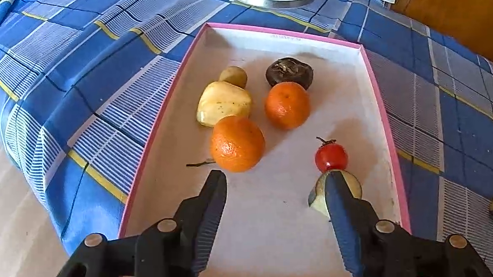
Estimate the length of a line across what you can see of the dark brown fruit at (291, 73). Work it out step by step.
Real span ≈ 4.6 cm
Opposite edges: (266, 71), (313, 75)
Span in the image = √((313 - 266)² + (75 - 71)²) = 47 px
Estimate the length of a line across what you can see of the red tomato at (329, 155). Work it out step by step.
Real span ≈ 2.5 cm
Opposite edges: (315, 154), (347, 157)
Span in the image = √((347 - 315)² + (157 - 154)²) = 32 px
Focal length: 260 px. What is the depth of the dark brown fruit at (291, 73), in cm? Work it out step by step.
Depth = focal length × real span / span in the image = 260 × 4.6 / 47 = 25.4 cm
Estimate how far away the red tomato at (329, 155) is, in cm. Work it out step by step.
Depth = focal length × real span / span in the image = 260 × 2.5 / 32 = 20.3 cm
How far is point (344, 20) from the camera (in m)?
0.38
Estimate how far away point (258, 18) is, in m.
0.35
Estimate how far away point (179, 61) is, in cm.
27.1
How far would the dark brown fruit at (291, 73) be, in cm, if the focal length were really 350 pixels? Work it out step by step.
Depth = focal length × real span / span in the image = 350 × 4.6 / 47 = 34.3 cm
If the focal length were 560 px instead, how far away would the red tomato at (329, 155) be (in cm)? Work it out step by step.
Depth = focal length × real span / span in the image = 560 × 2.5 / 32 = 43.8 cm
